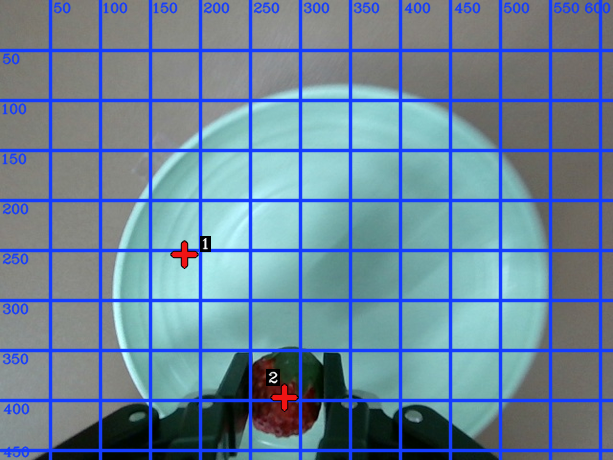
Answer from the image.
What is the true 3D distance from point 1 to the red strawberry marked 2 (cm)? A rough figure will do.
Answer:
Estimated: 8 centimeters.
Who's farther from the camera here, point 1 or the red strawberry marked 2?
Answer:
Point 1 is further.
